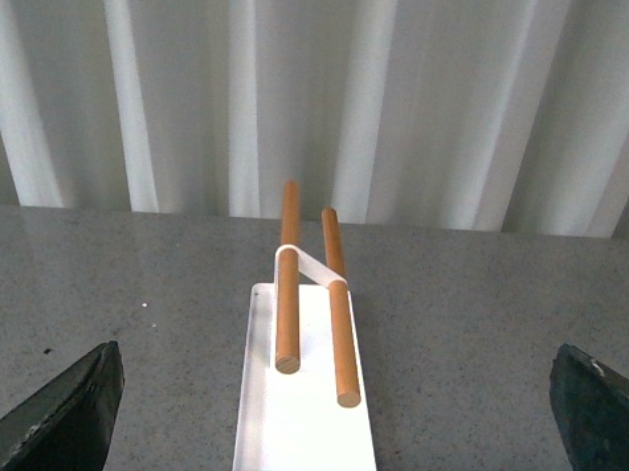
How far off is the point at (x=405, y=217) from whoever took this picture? 76.4 centimetres.
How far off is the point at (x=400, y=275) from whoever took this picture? 63.5 centimetres.
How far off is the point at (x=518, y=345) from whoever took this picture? 53.6 centimetres.
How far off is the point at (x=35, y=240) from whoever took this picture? 64.6 centimetres.
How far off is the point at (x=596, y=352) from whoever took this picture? 53.8 centimetres.
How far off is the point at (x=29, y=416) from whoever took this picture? 7.3 centimetres.
